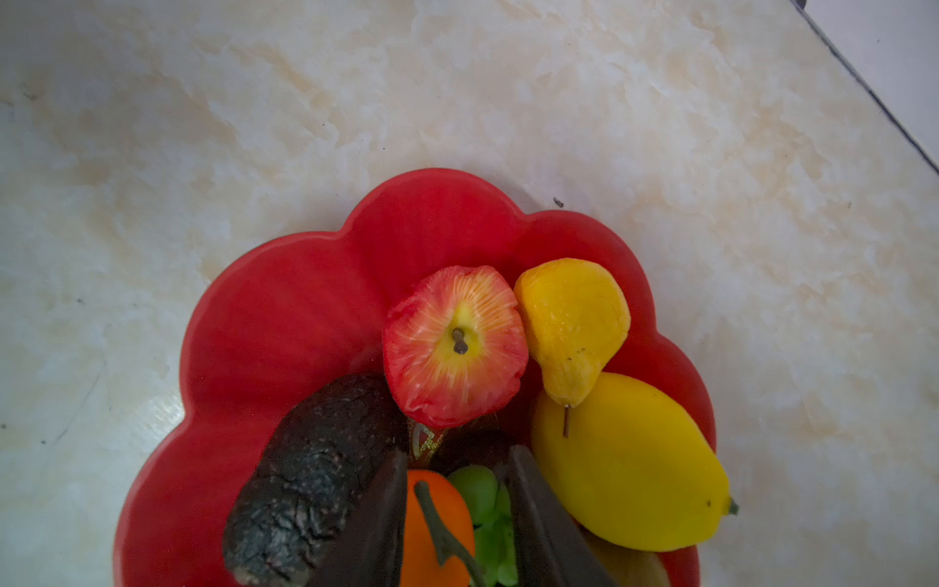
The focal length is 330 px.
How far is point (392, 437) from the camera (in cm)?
13.8
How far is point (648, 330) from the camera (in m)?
0.169
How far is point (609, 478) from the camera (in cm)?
13.8
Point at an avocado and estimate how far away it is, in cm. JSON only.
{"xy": [334, 437], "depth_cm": 12.3}
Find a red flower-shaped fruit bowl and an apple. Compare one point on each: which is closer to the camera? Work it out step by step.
Red flower-shaped fruit bowl: at (288, 319), depth ≈ 15.1 cm
Apple: at (455, 349), depth ≈ 13.0 cm
Depths: 13.0 < 15.1
Closer to the camera: apple
